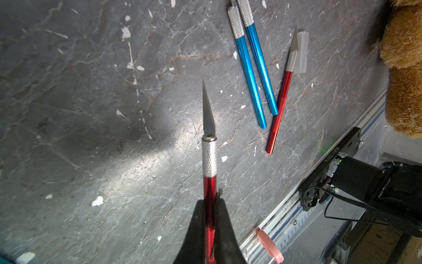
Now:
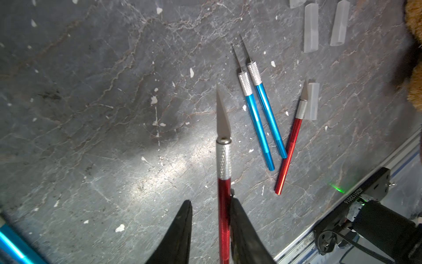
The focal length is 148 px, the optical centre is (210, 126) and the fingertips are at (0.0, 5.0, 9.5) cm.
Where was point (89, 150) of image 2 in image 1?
[38, 99]
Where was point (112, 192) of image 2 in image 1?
[82, 156]
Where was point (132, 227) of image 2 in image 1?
[113, 199]
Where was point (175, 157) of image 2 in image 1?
[160, 112]
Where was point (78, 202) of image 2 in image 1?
[33, 171]
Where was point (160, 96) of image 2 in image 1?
[134, 28]
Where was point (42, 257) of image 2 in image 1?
out of view
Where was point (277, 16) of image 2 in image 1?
out of view
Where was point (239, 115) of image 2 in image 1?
[229, 64]
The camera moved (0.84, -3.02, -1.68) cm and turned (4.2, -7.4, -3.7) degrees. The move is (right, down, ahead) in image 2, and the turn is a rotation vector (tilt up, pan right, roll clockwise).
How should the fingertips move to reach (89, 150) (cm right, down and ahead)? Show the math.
Same point in image 1: (38, 99)
Lens distortion: small
With the camera's turn undone = (38, 99) rotated by (-4.2, 7.4, 3.7) degrees = (80, 104)
Disparity in y = 104 - 150 = -46 px
Pixels from centre = 104 - 126 = -22 px
Depth = (focal length · move down - pixels from centre · move ahead) / disparity = (148 · (-3.02) - (-22) · (-1.68)) / (-46) = (-446.96 - 36.96) / (-46) = -483.92 / (-46) = 10.5 cm
Right of the camera = (x - centre x) · depth / focal length = (89 - 210) · 10.5 / 148 = -8.6 cm
Down from the camera = (y - centre y) · depth / focal length = (150 - 126) · 10.5 / 148 = 1.7 cm
Offset = (right, down, depth) - fingertips = (-8.6, 1.7, 10.5) - (0.0, 5.0, 9.5) = (-8.6, -3.3, 1.0) cm
Between the fingers? no
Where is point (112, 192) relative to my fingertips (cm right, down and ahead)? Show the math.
Same point in image 1: (82, 156)
Lens distortion: small
With the camera's turn undone = (82, 156) rotated by (-4.2, 7.4, 3.7) degrees = (109, 157)
Disparity in y = 157 - 192 = -35 px
Pixels from centre = 157 - 126 = 31 px
Depth = (focal length · move down - pixels from centre · move ahead) / disparity = (148 · (-3.02) - 31 · (-1.68)) / (-35) = (-446.96 - (-52.08)) / (-35) = -394.88 / (-35) = 11.3 cm
Right of the camera ≈ -7.5 cm
Down from the camera ≈ 4.7 cm
Offset = (right, down, depth) - fingertips = (-7.5, 4.7, 11.3) - (0.0, 5.0, 9.5) = (-7.5, -0.3, 1.8) cm
Between the fingers? no
